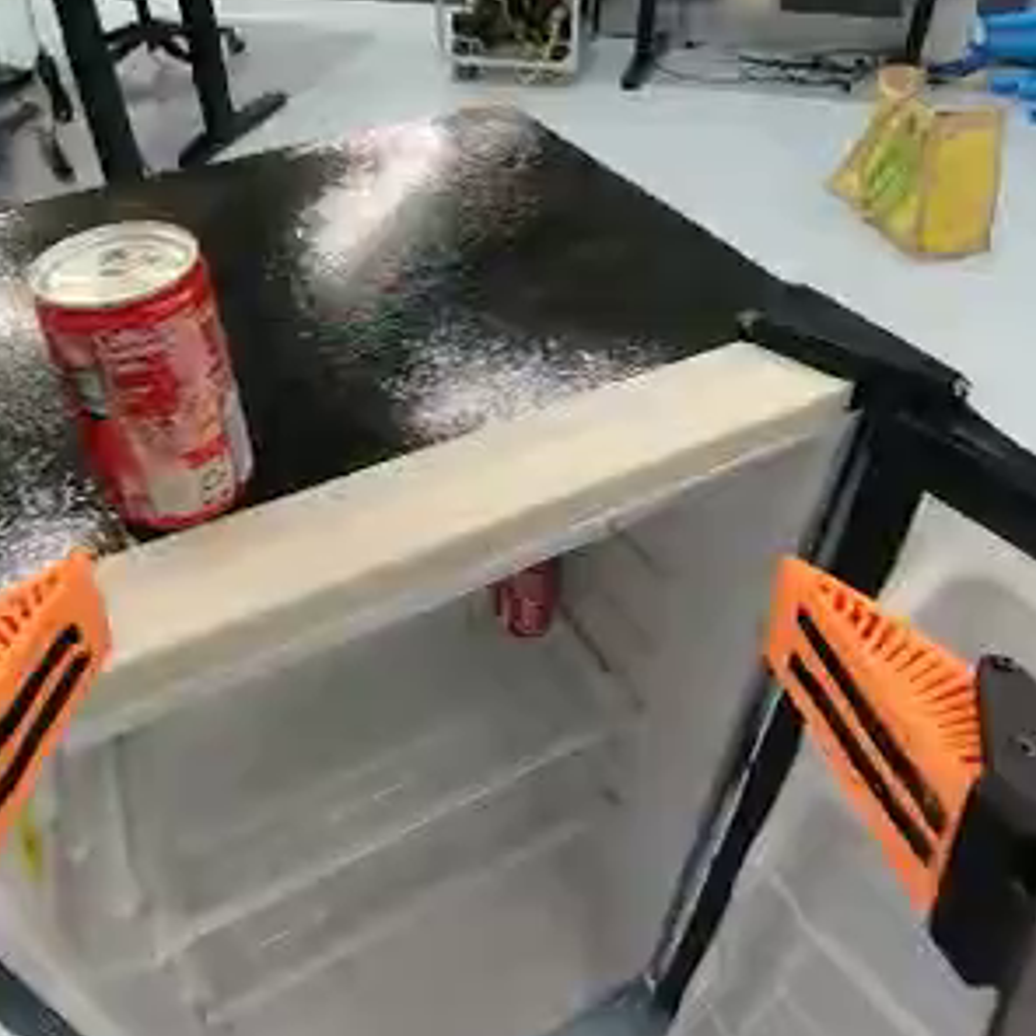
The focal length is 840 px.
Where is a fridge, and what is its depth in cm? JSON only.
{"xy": [355, 834], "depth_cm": 61.3}
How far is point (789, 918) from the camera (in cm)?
48.3
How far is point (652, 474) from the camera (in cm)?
34.3
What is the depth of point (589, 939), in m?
0.839
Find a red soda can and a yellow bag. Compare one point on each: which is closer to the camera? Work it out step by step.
Red soda can: pixel (526, 600), depth ≈ 70.8 cm
Yellow bag: pixel (922, 169), depth ≈ 198.4 cm
Depths: 70.8 < 198.4
Closer: red soda can
